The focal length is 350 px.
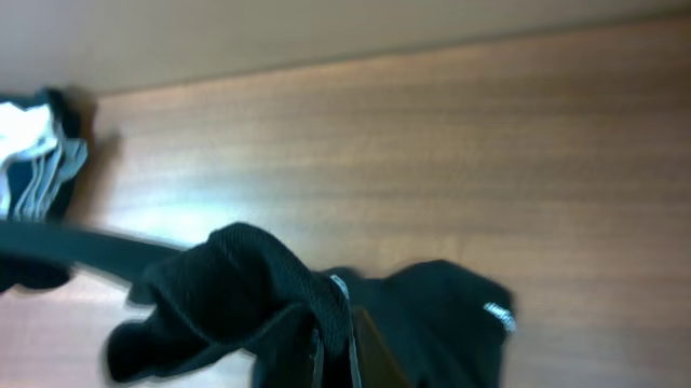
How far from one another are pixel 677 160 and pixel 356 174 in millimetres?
378

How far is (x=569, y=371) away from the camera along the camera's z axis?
1.181 feet

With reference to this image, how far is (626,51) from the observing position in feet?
1.500

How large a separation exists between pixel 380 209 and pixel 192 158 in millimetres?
322

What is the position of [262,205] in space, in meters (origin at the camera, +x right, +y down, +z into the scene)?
(-0.115, 0.018, 0.510)

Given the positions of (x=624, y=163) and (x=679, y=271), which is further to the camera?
(x=624, y=163)

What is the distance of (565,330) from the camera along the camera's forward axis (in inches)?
14.68

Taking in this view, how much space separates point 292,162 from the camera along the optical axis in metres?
0.522

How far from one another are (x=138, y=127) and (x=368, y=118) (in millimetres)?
417

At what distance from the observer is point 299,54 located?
547 millimetres

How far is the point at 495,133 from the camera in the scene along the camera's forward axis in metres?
0.463

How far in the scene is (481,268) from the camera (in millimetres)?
413

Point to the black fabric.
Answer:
(239, 291)

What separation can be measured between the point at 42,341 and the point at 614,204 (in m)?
0.805

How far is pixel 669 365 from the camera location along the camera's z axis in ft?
1.127

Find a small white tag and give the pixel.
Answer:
(497, 316)

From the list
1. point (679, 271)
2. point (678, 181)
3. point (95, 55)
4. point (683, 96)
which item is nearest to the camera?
point (679, 271)

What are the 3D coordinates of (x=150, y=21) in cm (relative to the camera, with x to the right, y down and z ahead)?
(-26.7, -24.0, 48.3)
